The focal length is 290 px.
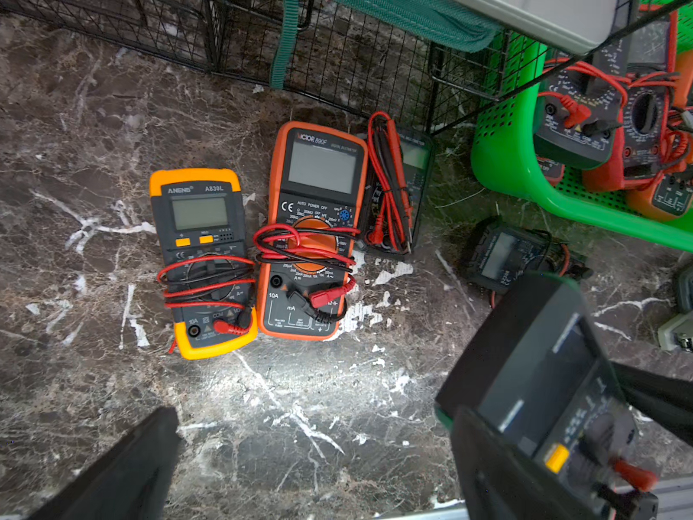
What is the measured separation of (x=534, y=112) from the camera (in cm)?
26.5

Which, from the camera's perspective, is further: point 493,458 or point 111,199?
point 111,199

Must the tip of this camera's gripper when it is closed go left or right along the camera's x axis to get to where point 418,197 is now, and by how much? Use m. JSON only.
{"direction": "right", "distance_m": 0.079}

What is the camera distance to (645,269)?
44.8 centimetres

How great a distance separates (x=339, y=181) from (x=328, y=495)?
30.7 cm

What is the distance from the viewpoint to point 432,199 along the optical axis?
0.331m

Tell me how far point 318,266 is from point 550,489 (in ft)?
0.650

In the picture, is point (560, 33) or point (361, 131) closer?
point (560, 33)

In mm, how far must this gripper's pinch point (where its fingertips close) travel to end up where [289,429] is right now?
234

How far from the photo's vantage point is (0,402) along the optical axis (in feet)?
0.686

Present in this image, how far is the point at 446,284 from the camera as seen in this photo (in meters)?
0.344

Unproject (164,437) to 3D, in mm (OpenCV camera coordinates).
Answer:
(-54, 49, 80)

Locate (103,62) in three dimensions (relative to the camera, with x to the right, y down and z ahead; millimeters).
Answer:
(-202, -154, 220)

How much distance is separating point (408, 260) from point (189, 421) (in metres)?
0.265

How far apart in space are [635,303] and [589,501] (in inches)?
14.97

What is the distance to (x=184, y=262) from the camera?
0.665 ft

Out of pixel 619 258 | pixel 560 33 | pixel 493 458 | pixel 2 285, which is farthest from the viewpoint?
pixel 619 258

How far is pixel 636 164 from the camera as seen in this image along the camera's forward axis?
34.8 cm

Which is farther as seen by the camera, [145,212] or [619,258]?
[619,258]

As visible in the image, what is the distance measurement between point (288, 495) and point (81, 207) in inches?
12.80

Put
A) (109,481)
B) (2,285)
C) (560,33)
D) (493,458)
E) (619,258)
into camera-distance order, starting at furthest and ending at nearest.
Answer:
(619,258) → (2,285) → (560,33) → (493,458) → (109,481)

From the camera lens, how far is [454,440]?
0.100 metres

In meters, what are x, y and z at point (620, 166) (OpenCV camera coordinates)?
(0.281, -0.091, 0.337)

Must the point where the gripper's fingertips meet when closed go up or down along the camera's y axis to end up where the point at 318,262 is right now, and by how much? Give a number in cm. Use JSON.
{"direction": "up", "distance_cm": 4.8}

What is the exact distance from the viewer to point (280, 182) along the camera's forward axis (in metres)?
0.234

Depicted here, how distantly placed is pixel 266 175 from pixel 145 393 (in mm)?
219

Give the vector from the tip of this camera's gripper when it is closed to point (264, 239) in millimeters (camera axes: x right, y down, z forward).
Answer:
(-58, -66, 140)
